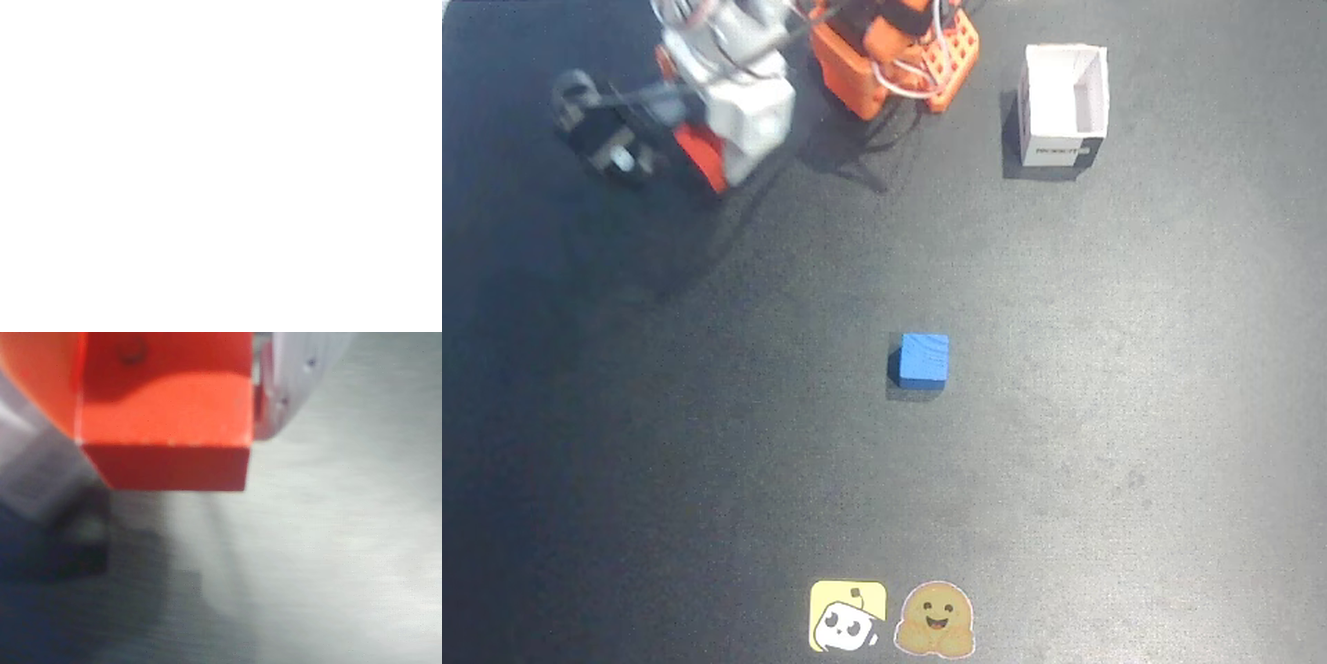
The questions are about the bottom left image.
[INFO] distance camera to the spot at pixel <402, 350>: 4.6 in.
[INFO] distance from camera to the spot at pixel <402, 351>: 4.6 in.
